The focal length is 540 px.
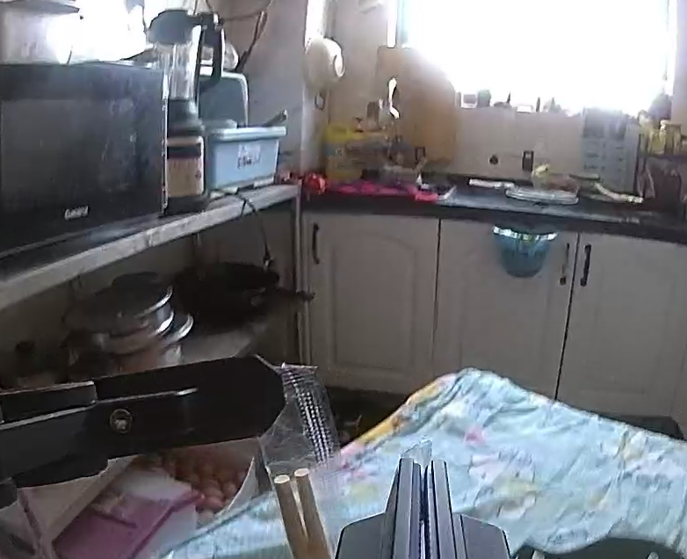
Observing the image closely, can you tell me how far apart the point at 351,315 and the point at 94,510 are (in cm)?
103.9

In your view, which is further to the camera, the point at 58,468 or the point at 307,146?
the point at 307,146

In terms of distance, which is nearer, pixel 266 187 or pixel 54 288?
pixel 54 288

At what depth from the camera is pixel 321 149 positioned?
207.0cm

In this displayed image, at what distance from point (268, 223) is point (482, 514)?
1300 millimetres

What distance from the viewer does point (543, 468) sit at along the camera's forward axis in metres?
0.569

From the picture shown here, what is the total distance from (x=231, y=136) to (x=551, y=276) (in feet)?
3.174

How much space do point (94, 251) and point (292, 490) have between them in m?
0.748

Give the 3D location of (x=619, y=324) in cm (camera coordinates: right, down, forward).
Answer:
(82.8, 12.3, 147.2)

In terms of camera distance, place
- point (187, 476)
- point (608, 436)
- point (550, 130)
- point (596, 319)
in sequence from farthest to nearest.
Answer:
point (550, 130) → point (596, 319) → point (187, 476) → point (608, 436)

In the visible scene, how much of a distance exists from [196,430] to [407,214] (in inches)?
58.60

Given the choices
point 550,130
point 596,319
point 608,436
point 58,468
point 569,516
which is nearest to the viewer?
point 58,468

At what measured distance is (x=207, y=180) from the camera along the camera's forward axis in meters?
1.231

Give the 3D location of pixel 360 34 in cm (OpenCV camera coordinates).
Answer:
(4.1, -97.0, 198.4)

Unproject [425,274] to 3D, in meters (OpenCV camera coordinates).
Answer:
(0.244, -0.015, 1.599)

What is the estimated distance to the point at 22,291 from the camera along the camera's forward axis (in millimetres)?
631

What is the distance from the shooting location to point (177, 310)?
3.648 ft

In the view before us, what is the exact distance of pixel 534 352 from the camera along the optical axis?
1570 mm

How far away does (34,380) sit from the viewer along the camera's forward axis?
0.908m

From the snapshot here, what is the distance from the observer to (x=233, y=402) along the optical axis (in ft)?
0.400

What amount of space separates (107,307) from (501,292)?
1080mm

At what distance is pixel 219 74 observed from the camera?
3.732ft

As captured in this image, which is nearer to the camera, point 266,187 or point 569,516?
point 569,516
